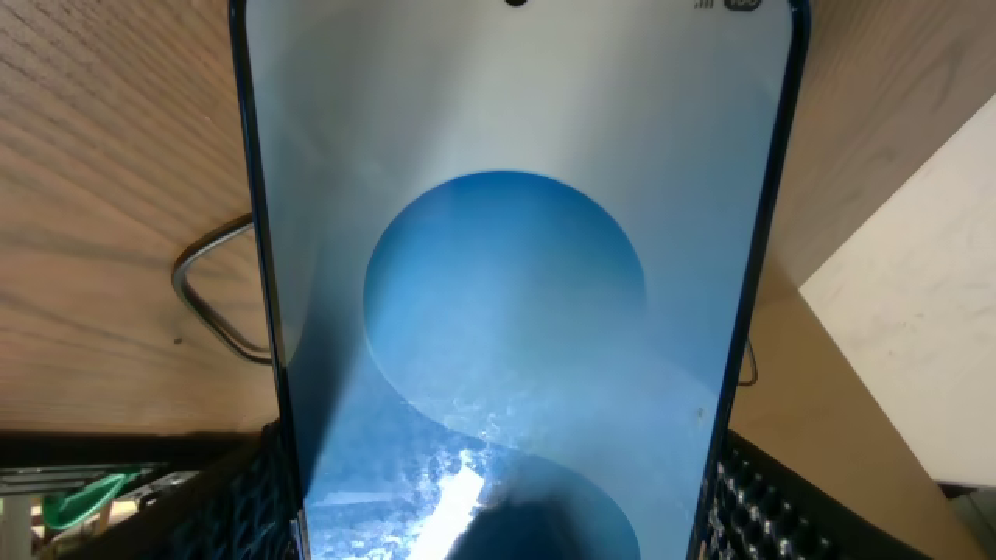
<question>What side-to-side motion aligns the claw with the phone at x=517, y=150?</question>
<answer>0.3 cm right</answer>
